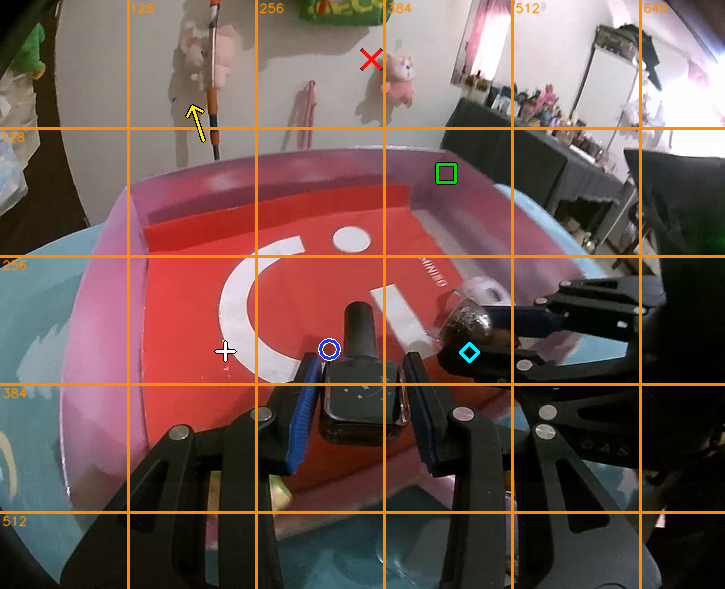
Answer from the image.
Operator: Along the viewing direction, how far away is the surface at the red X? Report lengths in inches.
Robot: The z-distance from the camera to the surface at the red X is 34.0 inches.
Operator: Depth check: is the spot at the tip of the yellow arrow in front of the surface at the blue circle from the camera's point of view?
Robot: No.
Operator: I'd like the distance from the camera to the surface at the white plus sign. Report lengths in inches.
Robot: Measured from the camera, the surface at the white plus sign is 6.2 inches away.
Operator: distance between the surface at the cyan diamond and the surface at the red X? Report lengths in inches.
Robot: Measured in 3D, the distance from the surface at the cyan diamond to the surface at the red X is 48.2 inches.
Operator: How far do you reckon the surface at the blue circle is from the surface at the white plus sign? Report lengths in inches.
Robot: Between the surface at the blue circle and the surface at the white plus sign, the distance is 2.6 inches.
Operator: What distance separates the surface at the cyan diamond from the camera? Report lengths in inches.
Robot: The z-distance from the camera to the surface at the cyan diamond is 4.9 inches.
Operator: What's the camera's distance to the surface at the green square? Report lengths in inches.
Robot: The camera's distance to the surface at the green square comes out to 10.9 inches.
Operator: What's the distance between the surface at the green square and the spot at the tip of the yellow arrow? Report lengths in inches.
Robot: The distance of the surface at the green square from the spot at the tip of the yellow arrow is about 39.9 inches.
